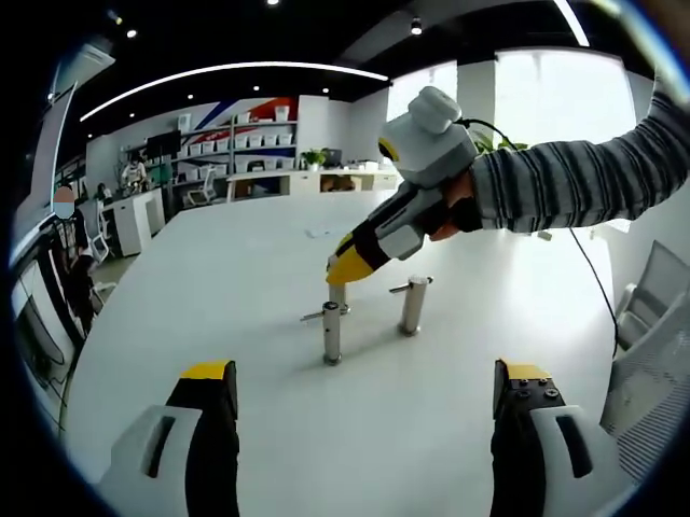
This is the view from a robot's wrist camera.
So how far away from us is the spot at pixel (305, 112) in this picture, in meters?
4.523 m.
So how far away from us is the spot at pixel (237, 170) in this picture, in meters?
4.188 m.
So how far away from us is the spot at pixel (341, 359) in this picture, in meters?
0.199 m.
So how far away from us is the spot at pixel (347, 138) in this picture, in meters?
5.237 m.
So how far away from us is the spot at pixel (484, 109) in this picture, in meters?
2.052 m.
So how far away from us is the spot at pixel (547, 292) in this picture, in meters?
0.318 m.
